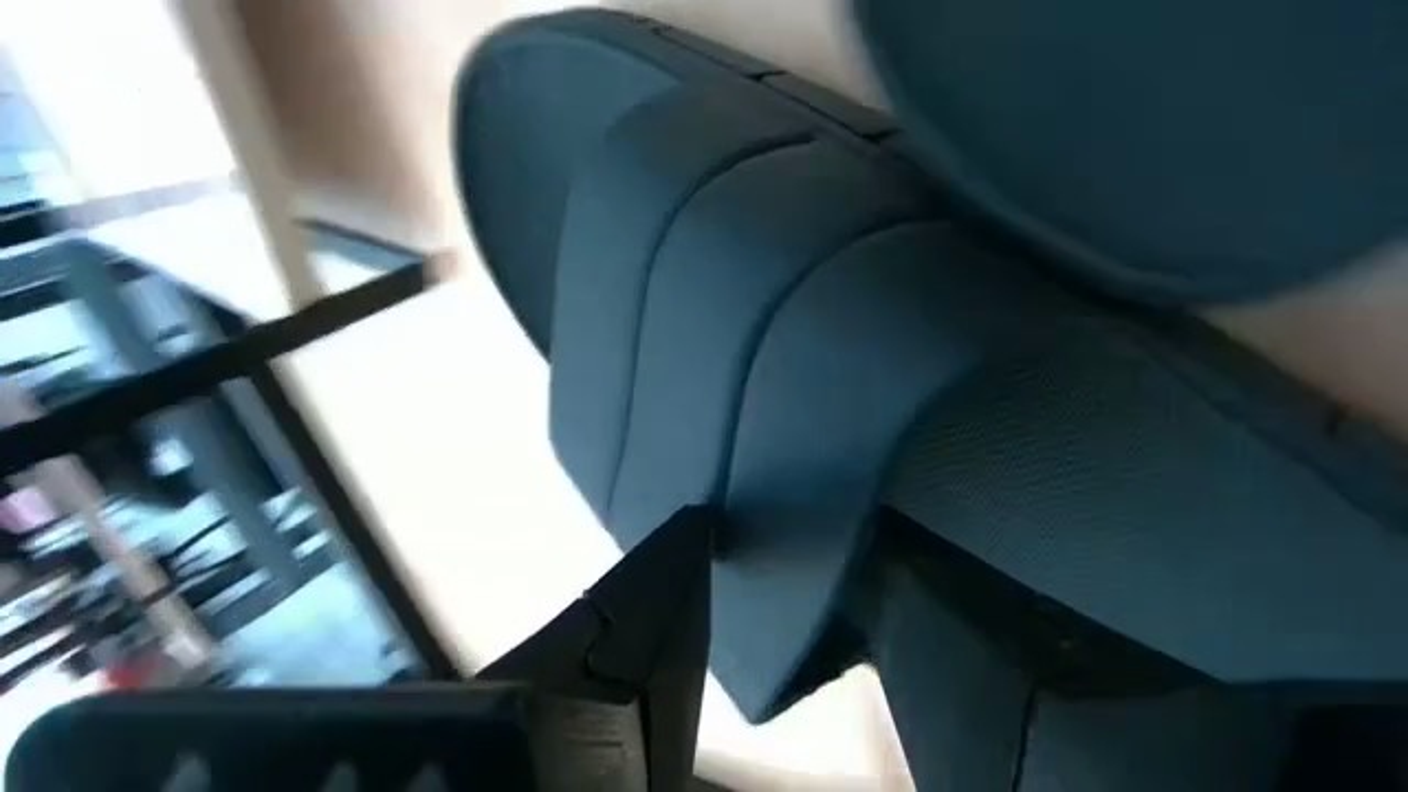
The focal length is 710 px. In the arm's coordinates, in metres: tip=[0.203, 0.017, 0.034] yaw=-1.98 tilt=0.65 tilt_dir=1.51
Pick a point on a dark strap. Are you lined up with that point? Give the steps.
Dark strap: pixel (881, 331)
Going straight down, the gripper lands at: (775, 527)
Error right in the picture: about 0.010 m
Error up in the picture: about 0.034 m
Picture right, in the arm's axes = (cos(yaw), sin(yaw)) = (cos(-1.98), sin(-1.98)) = (-0.398, -0.917)
Picture up, in the arm's axes = (-sin(yaw), cos(yaw)) = (0.917, -0.398)
Move = error right * picture right + error up * picture up = 0.010 * (-0.398, -0.917) + 0.034 * (0.917, -0.398) = (0.027, -0.023) m
New position = tip + move = (0.203, 0.017) + (0.027, -0.023) = (0.230, -0.006) m
Distance to move = sqrt(0.027^2 + (-0.023)^2) = 0.035 m
Lined up (within 0.02 m)? 0.035 >= 0.02, so no
